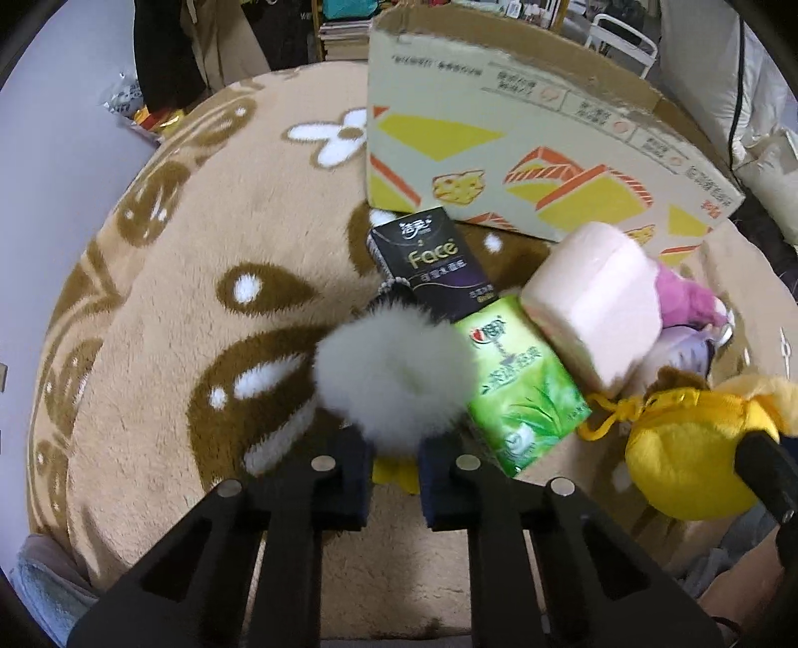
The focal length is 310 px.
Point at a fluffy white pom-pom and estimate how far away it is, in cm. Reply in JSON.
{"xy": [394, 374], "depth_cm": 9.2}
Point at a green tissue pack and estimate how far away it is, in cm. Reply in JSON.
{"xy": [524, 384], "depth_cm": 12.5}
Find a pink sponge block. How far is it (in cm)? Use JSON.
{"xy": [594, 304], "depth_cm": 9.8}
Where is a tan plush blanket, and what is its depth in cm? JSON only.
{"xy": [175, 299], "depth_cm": 16.1}
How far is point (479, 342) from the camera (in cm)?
13.4
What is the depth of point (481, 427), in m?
0.122
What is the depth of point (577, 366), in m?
0.122
